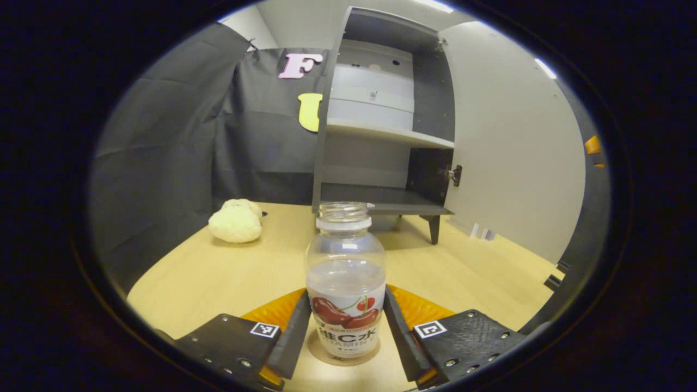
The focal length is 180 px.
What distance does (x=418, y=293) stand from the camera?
0.280m

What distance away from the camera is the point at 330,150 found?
1.953 ft

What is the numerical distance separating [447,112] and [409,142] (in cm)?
18.0

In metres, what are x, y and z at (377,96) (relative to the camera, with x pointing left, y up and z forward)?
(-0.122, 0.457, 0.577)

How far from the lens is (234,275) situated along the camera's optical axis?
0.885ft

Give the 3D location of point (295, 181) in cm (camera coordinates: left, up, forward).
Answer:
(27.9, 10.4, 91.8)

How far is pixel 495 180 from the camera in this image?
0.273m

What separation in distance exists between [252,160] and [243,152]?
0.269 feet

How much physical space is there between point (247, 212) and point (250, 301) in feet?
0.893

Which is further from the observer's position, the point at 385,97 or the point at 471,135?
the point at 385,97

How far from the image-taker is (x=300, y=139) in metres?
0.890

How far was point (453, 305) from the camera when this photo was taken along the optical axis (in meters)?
0.228

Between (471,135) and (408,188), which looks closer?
(471,135)

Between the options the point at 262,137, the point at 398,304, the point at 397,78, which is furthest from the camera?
the point at 262,137

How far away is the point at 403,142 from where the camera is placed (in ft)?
1.750

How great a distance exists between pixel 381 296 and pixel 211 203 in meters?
1.029

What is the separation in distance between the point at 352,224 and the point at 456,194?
0.410 metres

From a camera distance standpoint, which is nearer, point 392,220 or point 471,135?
point 471,135

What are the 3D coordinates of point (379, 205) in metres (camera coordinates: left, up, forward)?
(-0.077, -0.021, 0.413)

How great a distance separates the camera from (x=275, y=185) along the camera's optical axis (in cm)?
90.0

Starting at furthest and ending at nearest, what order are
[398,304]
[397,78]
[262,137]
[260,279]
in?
[262,137], [397,78], [260,279], [398,304]

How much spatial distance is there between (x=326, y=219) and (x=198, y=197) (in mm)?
926

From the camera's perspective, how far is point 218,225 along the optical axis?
0.345 metres
